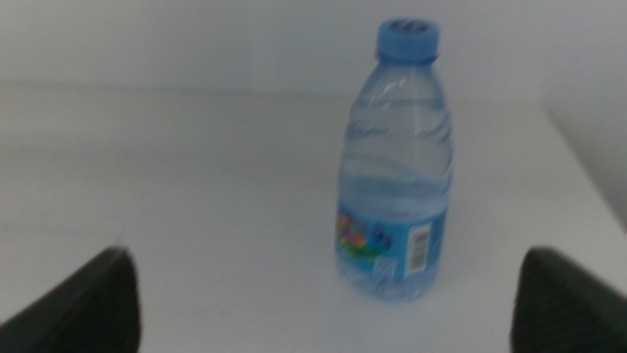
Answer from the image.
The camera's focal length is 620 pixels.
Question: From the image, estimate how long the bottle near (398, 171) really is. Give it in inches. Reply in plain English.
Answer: Probably 6.6 inches.

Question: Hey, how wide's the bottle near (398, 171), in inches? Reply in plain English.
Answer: About 2.5 inches.

